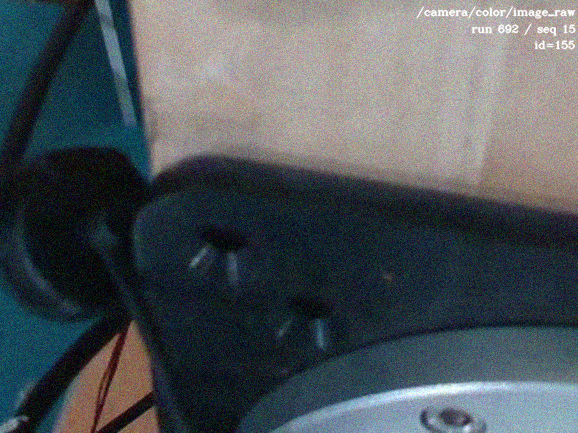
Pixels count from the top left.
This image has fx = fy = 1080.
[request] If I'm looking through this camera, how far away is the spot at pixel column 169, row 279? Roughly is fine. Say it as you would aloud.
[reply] fourteen centimetres
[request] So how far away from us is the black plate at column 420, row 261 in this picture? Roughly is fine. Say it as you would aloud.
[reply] thirteen centimetres
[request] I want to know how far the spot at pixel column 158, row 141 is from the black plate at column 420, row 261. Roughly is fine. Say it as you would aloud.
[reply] four centimetres
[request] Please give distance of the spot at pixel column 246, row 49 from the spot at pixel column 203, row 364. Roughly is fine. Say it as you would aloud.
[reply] six centimetres
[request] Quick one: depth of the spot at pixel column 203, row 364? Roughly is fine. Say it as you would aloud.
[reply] sixteen centimetres
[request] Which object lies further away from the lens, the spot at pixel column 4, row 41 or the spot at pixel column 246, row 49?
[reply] the spot at pixel column 4, row 41
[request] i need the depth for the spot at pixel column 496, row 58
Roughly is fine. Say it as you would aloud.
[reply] eleven centimetres
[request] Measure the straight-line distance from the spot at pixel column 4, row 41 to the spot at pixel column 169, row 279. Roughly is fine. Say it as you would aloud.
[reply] one hundred centimetres
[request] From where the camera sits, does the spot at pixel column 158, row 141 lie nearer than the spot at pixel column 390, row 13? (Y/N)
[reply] N
